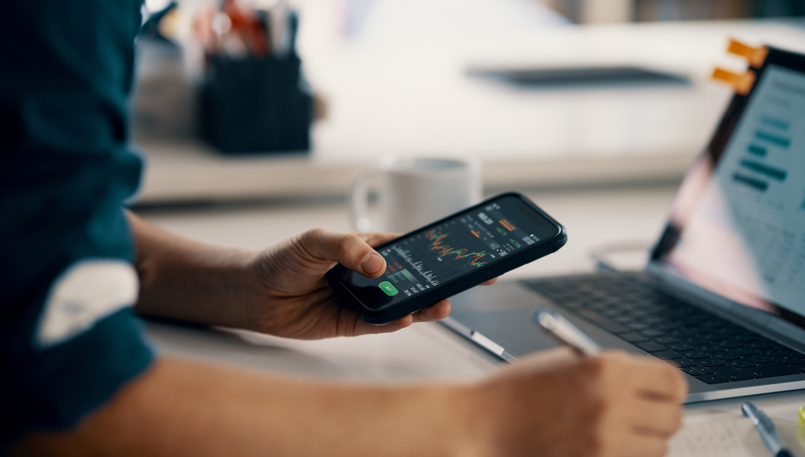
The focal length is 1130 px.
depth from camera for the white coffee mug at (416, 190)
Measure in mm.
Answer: 939 millimetres
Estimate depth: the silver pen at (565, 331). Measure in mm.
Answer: 617 millimetres
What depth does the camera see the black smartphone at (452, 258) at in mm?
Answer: 785 millimetres
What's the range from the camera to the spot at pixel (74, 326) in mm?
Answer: 577 millimetres
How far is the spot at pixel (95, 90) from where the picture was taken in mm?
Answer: 588 millimetres
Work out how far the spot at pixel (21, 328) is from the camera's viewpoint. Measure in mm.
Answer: 571 millimetres
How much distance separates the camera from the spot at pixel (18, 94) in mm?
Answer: 577 millimetres
